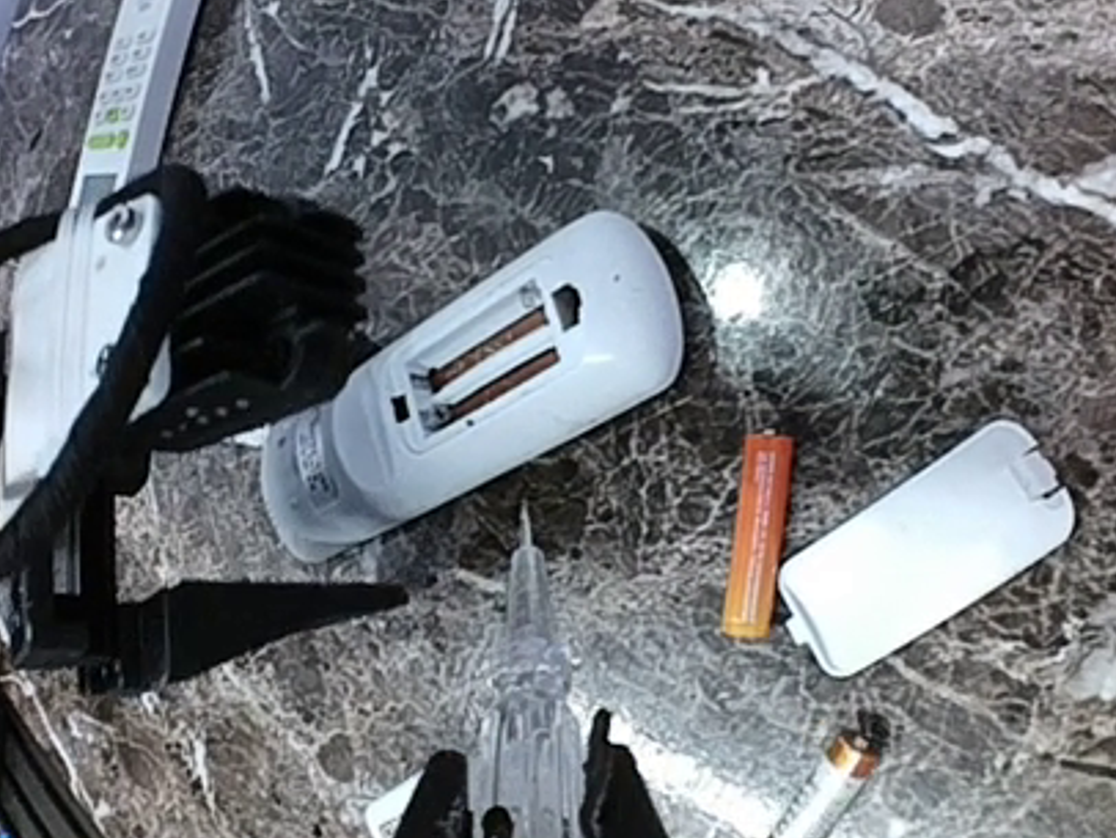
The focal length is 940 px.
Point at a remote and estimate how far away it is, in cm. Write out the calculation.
Position in the image: (465, 380)
Endpoints: (430, 316), (511, 469)
Size in the image = √((511 − 430)² + (469 − 316)²) = 173 px
Actual size ≈ 4.3 cm
Depth = focal length × actual size ÷ size in the image = 940 × 4.3 ÷ 173 = 23.4 cm
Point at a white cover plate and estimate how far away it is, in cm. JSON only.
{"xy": [927, 550], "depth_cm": 16.8}
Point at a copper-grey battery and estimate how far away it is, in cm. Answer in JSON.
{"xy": [812, 811], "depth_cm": 16.8}
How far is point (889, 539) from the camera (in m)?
0.17
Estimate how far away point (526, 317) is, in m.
0.22
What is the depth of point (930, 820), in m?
0.16
